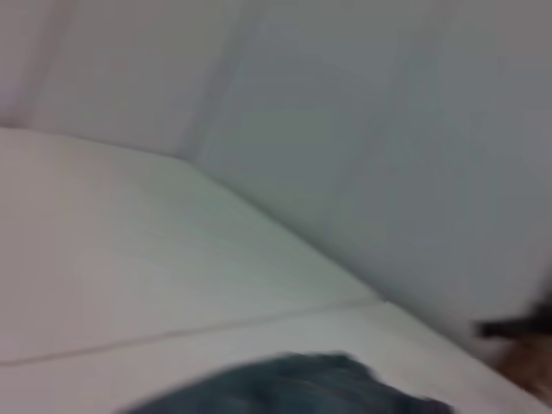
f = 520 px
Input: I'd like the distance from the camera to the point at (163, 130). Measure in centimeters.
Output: 104.2
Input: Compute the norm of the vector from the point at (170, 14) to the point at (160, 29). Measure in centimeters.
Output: 3.1
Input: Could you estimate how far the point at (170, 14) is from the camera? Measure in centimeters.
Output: 92.0
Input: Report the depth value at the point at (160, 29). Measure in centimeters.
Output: 92.2
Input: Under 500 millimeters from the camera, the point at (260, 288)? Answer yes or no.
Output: No
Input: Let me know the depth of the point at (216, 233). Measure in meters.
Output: 0.811
